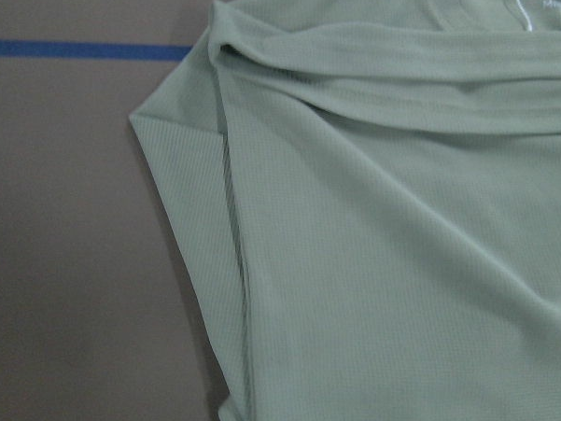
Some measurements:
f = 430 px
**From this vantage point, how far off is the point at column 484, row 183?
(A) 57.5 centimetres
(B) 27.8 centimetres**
B

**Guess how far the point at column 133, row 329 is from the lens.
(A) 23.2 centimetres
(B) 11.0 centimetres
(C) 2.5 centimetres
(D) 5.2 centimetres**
A

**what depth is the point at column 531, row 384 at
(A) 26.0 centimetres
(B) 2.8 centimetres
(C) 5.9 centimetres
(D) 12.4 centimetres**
A

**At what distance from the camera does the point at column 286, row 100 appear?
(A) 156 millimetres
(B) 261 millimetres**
B

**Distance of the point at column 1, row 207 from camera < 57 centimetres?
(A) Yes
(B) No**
A

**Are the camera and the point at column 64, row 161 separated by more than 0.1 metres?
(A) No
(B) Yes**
B

